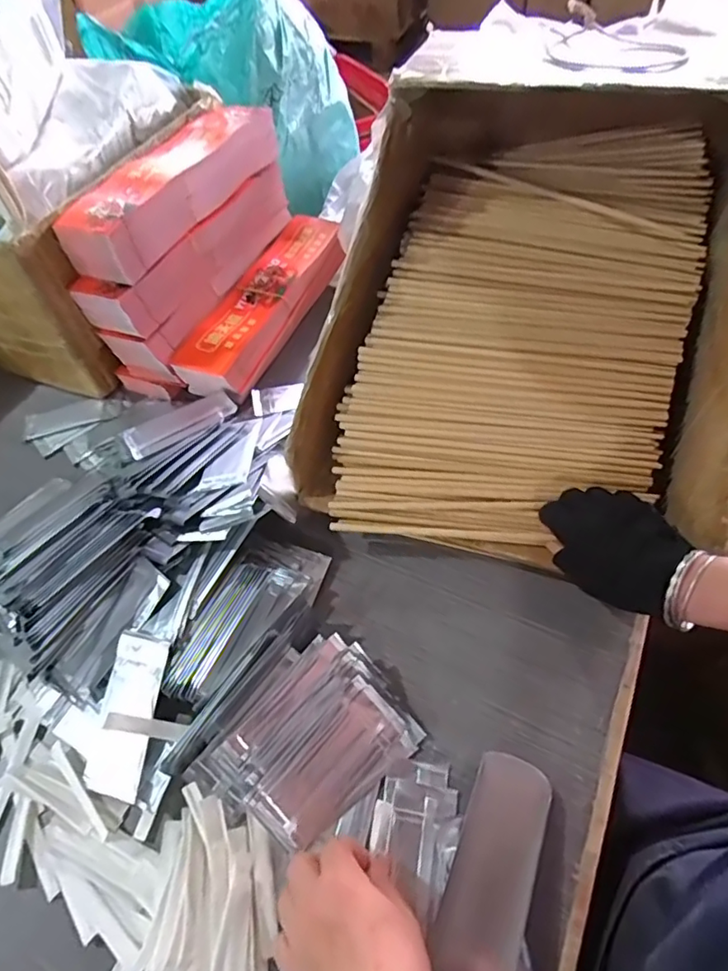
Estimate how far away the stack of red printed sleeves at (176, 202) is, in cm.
65.3
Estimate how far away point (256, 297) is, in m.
0.714
